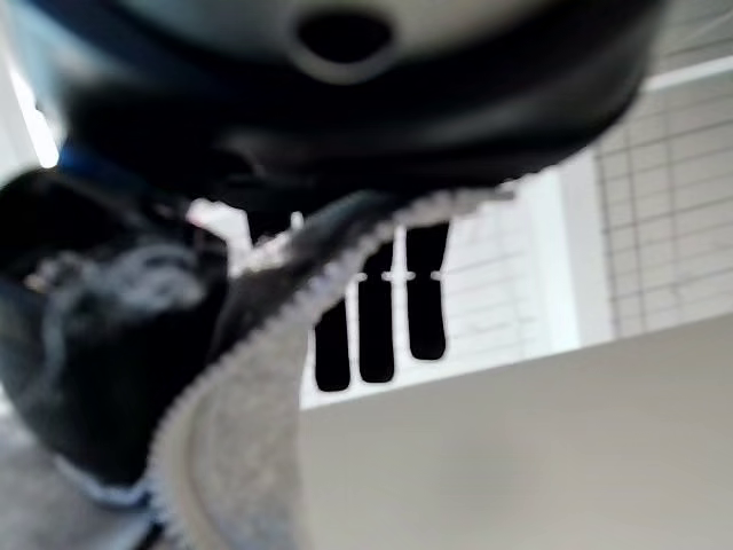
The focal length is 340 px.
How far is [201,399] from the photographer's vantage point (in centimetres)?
6.0

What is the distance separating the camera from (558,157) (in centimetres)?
6.1

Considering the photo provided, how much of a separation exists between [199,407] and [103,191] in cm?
3.8

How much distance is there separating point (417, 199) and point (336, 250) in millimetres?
18

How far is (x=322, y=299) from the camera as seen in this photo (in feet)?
0.198

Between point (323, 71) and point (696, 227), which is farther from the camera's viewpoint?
point (696, 227)

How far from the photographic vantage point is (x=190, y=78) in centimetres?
4.4

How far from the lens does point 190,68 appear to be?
43 millimetres

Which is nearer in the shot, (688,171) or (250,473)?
(250,473)

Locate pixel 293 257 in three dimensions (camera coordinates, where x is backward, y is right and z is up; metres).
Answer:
(-0.065, -0.013, 0.006)

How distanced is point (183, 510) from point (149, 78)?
0.237 ft

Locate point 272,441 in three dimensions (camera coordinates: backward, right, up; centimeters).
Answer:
(-7.6, -2.1, -3.4)

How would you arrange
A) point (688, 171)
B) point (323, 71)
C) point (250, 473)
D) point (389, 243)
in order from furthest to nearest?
1. point (688, 171)
2. point (389, 243)
3. point (250, 473)
4. point (323, 71)

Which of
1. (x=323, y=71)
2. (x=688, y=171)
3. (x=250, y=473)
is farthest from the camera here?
(x=688, y=171)

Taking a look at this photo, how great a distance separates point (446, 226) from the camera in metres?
0.107

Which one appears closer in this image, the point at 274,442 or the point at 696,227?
the point at 274,442

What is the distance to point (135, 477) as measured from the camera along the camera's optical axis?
0.197 feet

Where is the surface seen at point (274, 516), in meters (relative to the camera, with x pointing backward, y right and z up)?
(-0.079, -0.021, -0.053)

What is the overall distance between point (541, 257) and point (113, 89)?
0.731m

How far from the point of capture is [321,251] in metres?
0.062

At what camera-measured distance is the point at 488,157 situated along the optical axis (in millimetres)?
61

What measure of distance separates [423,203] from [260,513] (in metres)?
0.076

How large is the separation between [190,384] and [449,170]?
60 mm
